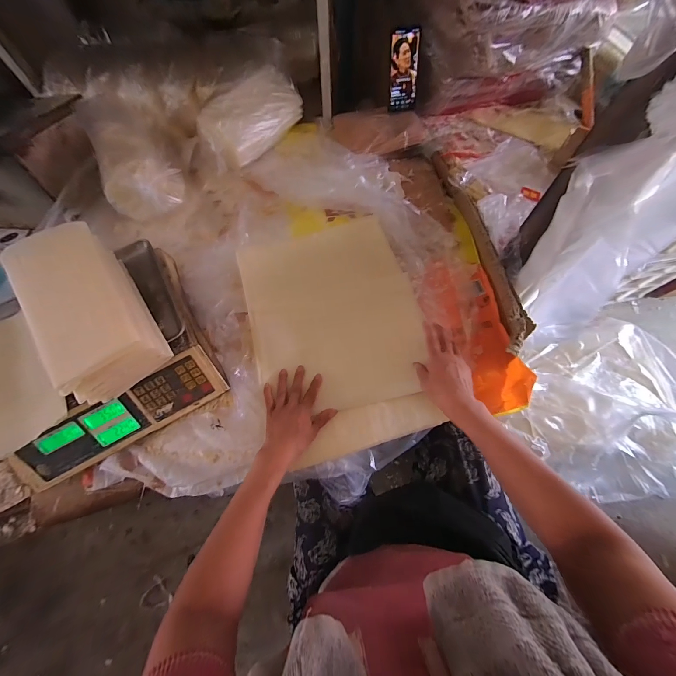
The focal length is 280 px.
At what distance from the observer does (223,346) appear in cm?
55.1

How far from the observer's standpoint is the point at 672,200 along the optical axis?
1.104 feet

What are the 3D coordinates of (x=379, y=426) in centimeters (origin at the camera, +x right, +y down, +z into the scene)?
(7.4, 15.7, 50.6)

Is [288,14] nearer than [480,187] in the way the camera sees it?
No

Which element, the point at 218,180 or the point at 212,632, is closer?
the point at 212,632

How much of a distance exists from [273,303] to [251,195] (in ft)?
0.982

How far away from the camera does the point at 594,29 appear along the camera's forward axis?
2.181 feet

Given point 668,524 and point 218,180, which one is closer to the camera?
point 218,180

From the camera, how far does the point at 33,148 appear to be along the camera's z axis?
1.953 feet

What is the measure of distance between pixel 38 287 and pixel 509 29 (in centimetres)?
99.8

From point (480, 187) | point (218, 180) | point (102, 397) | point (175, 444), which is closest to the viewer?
point (102, 397)

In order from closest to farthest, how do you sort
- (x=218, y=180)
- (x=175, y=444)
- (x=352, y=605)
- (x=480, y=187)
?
(x=352, y=605) → (x=175, y=444) → (x=480, y=187) → (x=218, y=180)

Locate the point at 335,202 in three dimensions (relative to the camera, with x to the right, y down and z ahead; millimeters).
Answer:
(-7, -317, 666)

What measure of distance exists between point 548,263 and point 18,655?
5.293ft

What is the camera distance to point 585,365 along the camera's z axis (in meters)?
0.761

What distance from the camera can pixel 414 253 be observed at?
2.012 feet

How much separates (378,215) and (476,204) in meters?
0.204

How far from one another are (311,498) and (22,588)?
1.053 metres

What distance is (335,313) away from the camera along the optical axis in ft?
1.937

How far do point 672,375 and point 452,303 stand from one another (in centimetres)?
66.7

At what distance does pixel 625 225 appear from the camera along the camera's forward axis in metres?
0.345

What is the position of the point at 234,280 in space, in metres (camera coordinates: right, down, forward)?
(-0.218, -0.121, 0.596)

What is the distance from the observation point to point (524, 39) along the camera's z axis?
2.081ft
